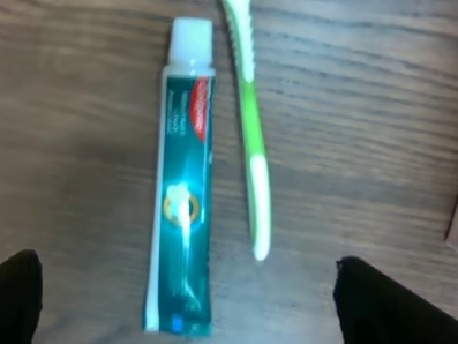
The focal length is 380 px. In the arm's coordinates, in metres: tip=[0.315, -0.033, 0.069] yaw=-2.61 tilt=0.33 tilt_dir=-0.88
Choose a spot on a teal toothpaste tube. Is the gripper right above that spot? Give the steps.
Teal toothpaste tube: pixel (181, 176)
Where the gripper would land: (197, 200)
Gap right in the picture ≈ -0.007 m
Gap up in the picture ≈ 0.010 m
Picture right, in the arm's axes = (cos(yaw), sin(yaw)) = (cos(-2.61), sin(-2.61)) = (-0.862, -0.507)
Picture up, in the arm's axes = (-sin(yaw), cos(yaw)) = (0.507, -0.862)
Move = gap right × picture right + gap up × picture up = -0.007 × (-0.862, -0.507) + 0.010 × (0.507, -0.862) = (0.011, -0.005) m
Goal = tip + move = (0.315, -0.033) + (0.011, -0.005) = (0.326, -0.038) m
Distance to move = √(0.011² + (-0.005)²) = 0.012 m
Lined up (within 0.02 m)? 0.012 < 0.02, so yes
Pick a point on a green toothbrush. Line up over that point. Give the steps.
Green toothbrush: pixel (242, 80)
Where the gripper would land: (197, 200)
Gap right in the picture ≈ 0.017 m
Gap up in the picture ≈ 0.049 m
Picture right, in the arm's axes = (cos(yaw), sin(yaw)) = (cos(-2.61), sin(-2.61)) = (-0.862, -0.507)
Picture up, in the arm's axes = (-sin(yaw), cos(yaw)) = (0.507, -0.862)
Move = gap right × picture right + gap up × picture up = 0.017 × (-0.862, -0.507) + 0.049 × (0.507, -0.862) = (0.010, -0.051) m
Goal = tip + move = (0.315, -0.033) + (0.010, -0.051) = (0.325, -0.084) m
Distance to move = √(0.010² + (-0.051)²) = 0.052 m
Lined up to begin with (within 0.02 m)? 0.052 ≥ 0.02, so no
